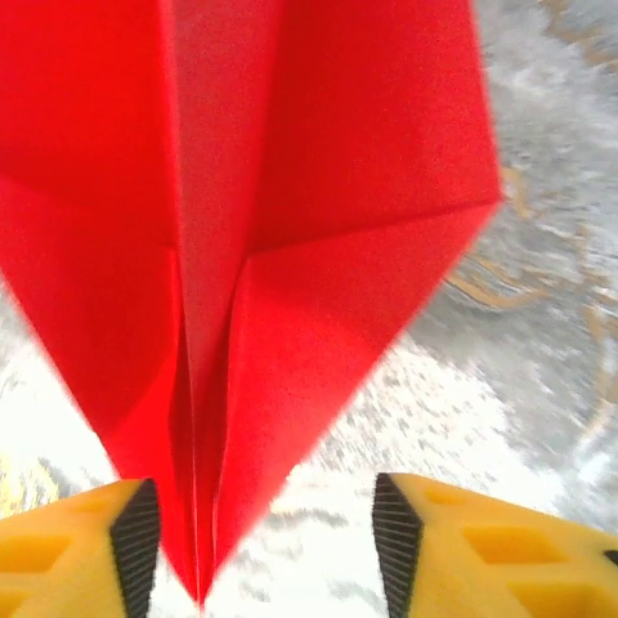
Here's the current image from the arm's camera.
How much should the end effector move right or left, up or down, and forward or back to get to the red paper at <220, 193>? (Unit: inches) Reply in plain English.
Looks like 0.3 inches to the left, 2.0 inches up and 1.1 inches forward.
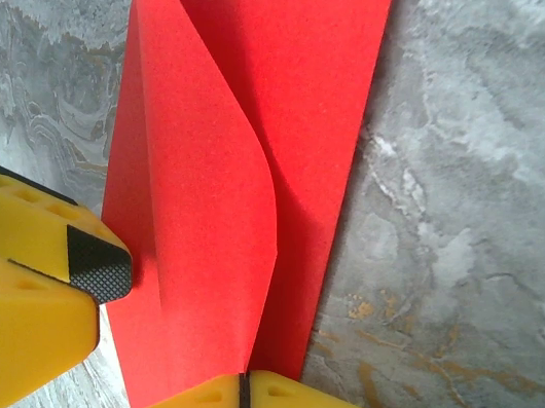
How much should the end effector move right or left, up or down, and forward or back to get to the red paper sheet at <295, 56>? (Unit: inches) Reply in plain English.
Looks like 0.4 inches to the right, 2.8 inches up and 0.8 inches forward.
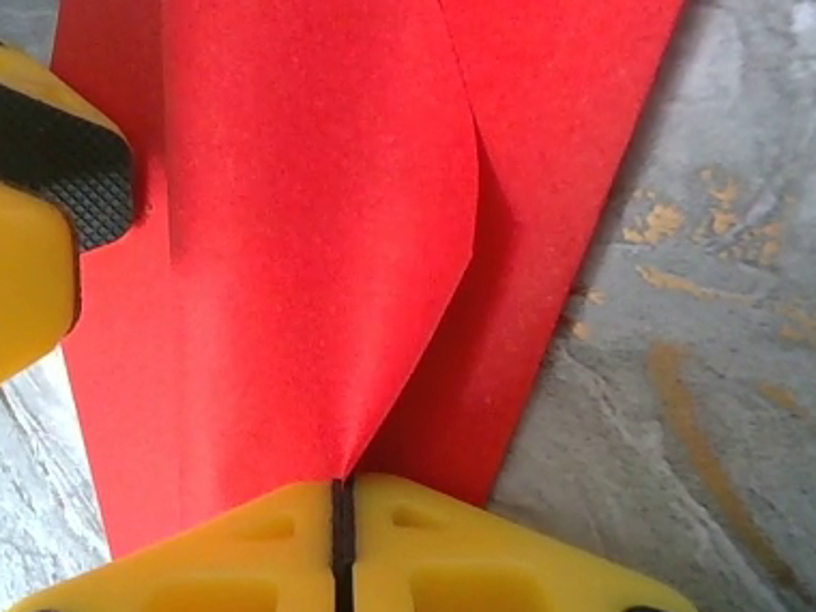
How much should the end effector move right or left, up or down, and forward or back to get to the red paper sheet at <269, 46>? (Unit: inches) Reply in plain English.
Looks like 0.3 inches to the left, 1.9 inches up and 0.8 inches forward.
